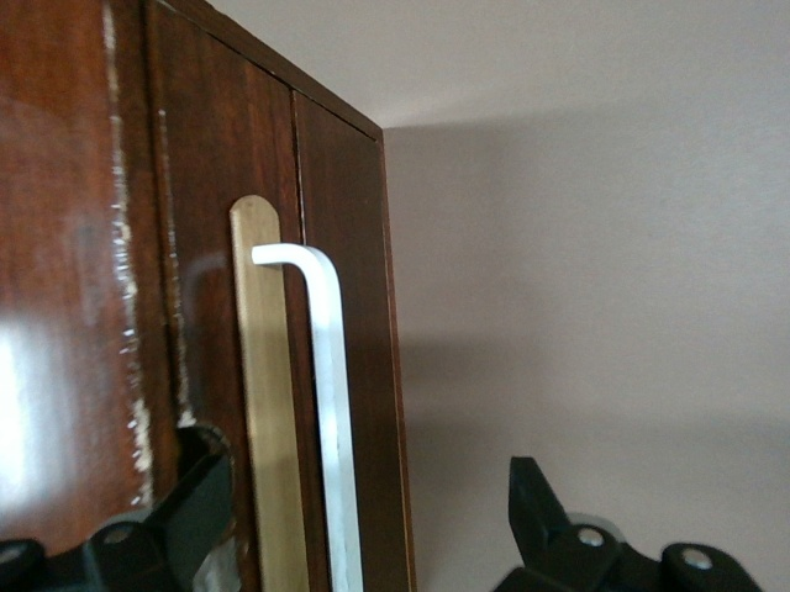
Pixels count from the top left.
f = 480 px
Input: aligned with the white handle seen at (314,264) within 50mm? Return a boolean.
Output: false
Input: Would the white handle seen at (314,264) remain out ahead of the end effector after it moves 30mm forward? Return a boolean.
Output: false
